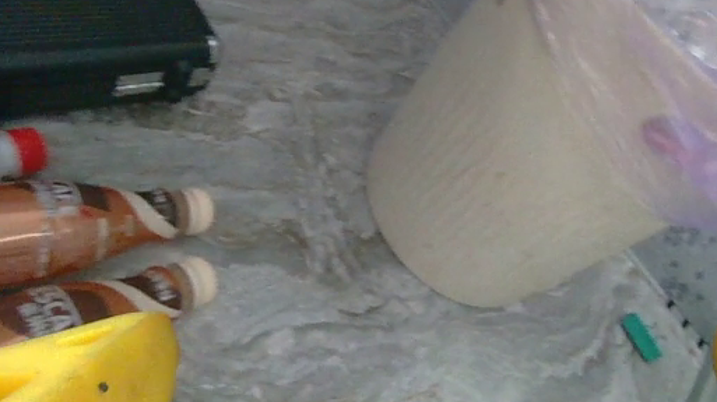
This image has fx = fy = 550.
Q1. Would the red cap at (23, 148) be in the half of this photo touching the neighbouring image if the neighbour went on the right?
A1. No

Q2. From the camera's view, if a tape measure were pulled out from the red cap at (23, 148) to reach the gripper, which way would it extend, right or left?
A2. Right

